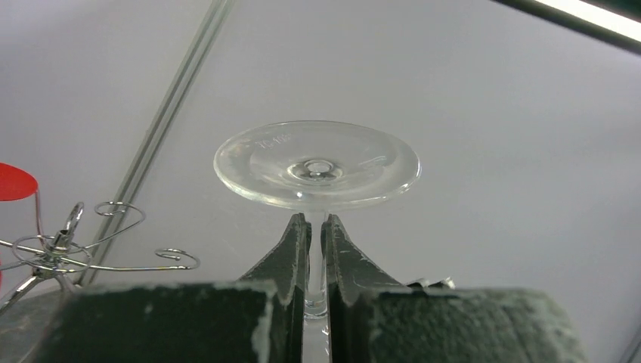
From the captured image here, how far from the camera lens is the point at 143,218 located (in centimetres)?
74.9

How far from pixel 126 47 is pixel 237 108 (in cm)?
23.0

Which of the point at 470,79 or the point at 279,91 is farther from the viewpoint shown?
the point at 279,91

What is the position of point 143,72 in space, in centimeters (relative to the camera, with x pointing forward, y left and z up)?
(65.1, 36.6, 22.1)

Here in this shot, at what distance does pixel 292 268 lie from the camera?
0.280 feet

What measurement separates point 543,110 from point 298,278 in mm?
684

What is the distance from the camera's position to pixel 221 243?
713 millimetres

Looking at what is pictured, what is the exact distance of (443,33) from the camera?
63.9 centimetres

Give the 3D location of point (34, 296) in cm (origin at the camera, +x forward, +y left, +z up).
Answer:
(63.2, 56.9, -22.3)

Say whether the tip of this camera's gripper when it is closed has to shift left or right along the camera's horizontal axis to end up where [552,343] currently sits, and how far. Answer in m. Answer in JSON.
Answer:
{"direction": "right", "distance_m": 0.023}

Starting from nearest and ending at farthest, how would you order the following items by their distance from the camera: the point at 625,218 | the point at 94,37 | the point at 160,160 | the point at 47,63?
1. the point at 47,63
2. the point at 94,37
3. the point at 625,218
4. the point at 160,160

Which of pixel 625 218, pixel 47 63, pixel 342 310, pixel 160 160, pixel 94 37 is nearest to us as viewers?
pixel 342 310

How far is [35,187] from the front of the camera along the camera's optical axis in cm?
31.2

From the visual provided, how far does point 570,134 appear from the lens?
23.29 inches

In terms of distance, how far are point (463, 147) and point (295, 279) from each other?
62.1 centimetres

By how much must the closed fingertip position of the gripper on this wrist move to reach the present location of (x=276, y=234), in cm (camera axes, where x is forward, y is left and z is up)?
(54.4, 10.3, -9.1)

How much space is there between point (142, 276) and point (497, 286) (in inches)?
29.67

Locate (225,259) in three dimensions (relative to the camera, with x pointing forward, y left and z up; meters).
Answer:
(0.710, 0.218, -0.166)

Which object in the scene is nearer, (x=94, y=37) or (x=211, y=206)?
(x=94, y=37)

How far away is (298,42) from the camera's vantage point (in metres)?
0.699

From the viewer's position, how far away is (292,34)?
0.702 meters

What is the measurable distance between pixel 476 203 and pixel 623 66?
35.0 centimetres

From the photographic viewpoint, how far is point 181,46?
707 mm

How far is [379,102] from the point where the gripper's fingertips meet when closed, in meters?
0.556

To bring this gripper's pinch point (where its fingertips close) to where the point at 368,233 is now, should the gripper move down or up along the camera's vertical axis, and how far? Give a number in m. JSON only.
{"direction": "down", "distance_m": 0.083}

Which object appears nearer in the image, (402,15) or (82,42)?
(82,42)

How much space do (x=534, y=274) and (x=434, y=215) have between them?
208mm
